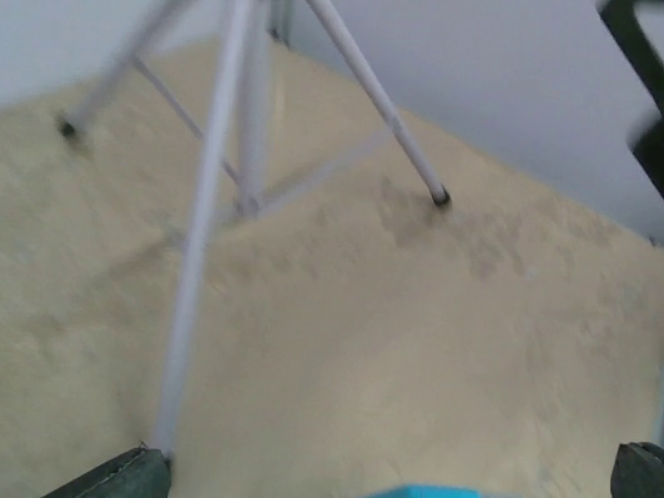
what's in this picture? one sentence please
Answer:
a slightly blurry view of a pale tripod stand with dark-tipped feet on a mottled tan surface, with dark gripper tips in the bottom corners and a bit of bright blue at the bottom edge.
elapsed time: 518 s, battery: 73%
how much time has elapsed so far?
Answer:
518 seconds have elapsed.
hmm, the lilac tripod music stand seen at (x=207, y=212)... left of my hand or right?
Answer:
Left.
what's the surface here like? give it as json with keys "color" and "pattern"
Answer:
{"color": "tan", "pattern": "mottled"}
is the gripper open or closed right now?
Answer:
it's open
